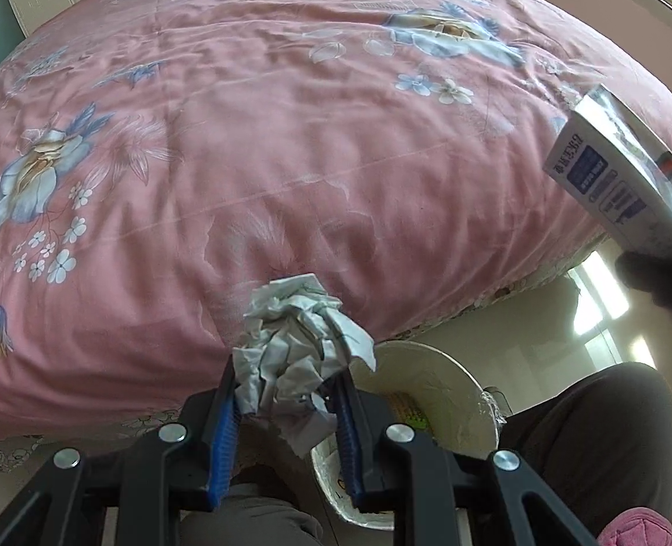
- How far away from the viewer does the point at [416, 17] sit? Round it.
- around 43 centimeters
- Give me the range from the camera to the point at [73, 397]. Round it.
- around 25 centimeters
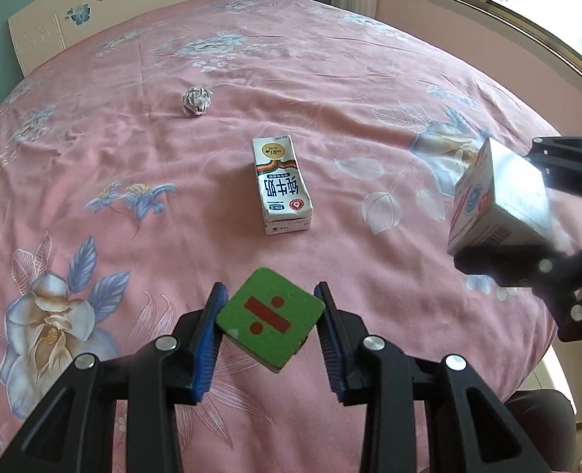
- How far away from the viewer does the point at [195, 9] sit? Round it.
- around 103 centimeters
- Give me the range from the camera to the point at [214, 150]. Round it.
- around 36 centimeters
